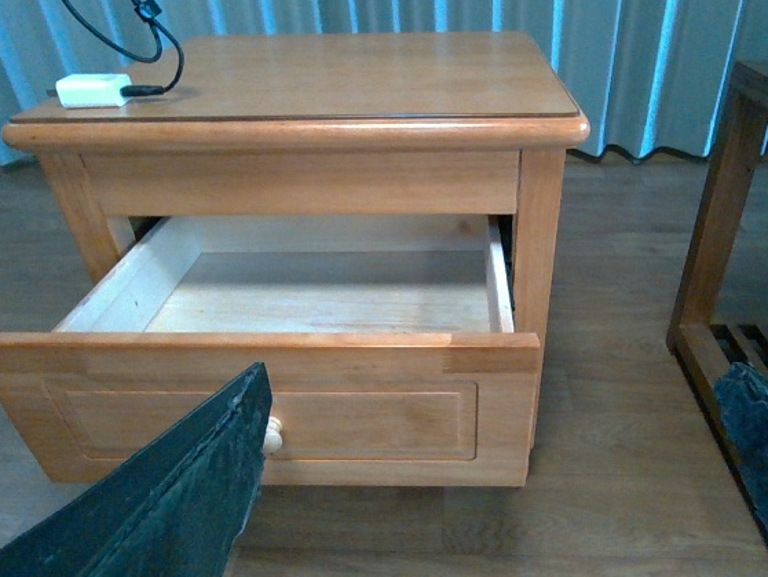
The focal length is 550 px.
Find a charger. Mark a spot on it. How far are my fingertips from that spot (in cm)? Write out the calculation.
Where the fingertips would meet: at (484, 376), depth ≈ 10.0 cm
Charger: at (91, 90), depth ≈ 45.9 cm
Ahead = object depth - fingertip depth = 45.9 - 10.0 = 35.9 cm
Right of the fingertips ≈ -30.4 cm
Down from the fingertips ≈ -16.0 cm
Total distance = √(ahead² + right² + down²) = √(35.9² + (-30.4)² + (-16.0)²) = 49.7 cm
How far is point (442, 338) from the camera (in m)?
0.347
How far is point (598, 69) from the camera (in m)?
1.464
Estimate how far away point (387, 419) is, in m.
0.376
